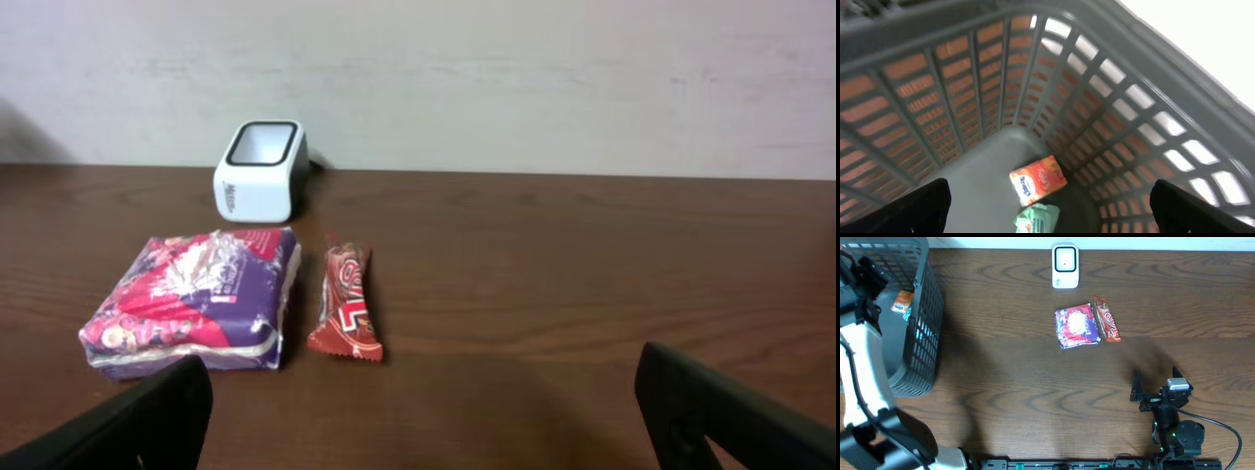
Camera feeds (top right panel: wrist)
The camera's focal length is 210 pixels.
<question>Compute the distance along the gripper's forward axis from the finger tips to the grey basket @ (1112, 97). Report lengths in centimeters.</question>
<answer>12.6 cm</answer>
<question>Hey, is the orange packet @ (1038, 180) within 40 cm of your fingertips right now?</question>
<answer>yes</answer>
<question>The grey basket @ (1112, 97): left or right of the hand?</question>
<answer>right</answer>
